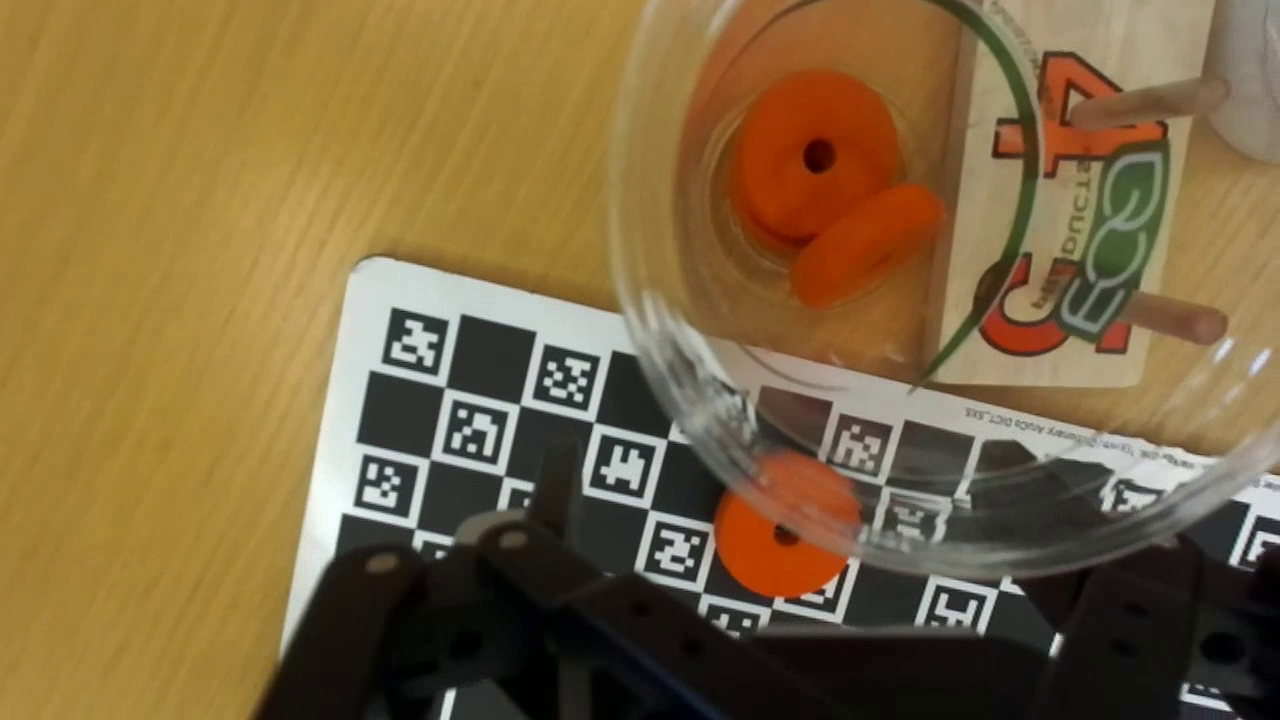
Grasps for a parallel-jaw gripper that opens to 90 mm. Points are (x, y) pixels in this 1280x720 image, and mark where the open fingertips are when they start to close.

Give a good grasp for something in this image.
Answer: [[674, 479], [754, 380]]

